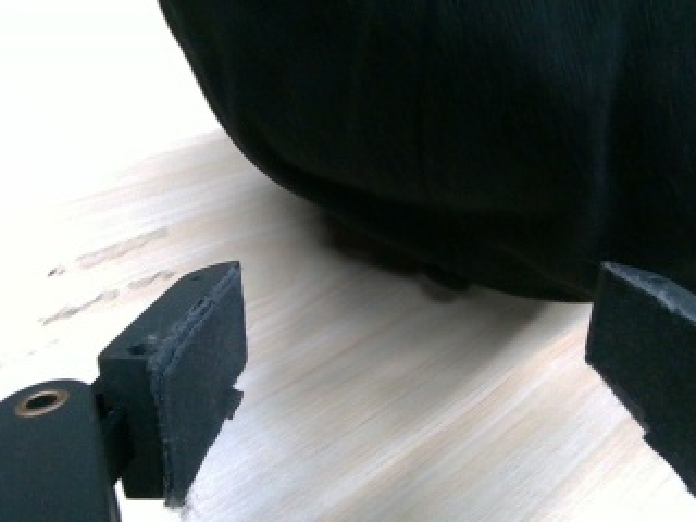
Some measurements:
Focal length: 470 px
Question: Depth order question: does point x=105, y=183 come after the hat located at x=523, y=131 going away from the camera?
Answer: yes

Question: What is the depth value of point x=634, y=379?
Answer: 8.1 centimeters or so.

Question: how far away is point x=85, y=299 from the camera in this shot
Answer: 20.4 centimeters or so.

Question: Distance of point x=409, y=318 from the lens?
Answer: That's 20.8 centimeters.

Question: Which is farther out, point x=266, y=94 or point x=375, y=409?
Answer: Point x=375, y=409 is further away.

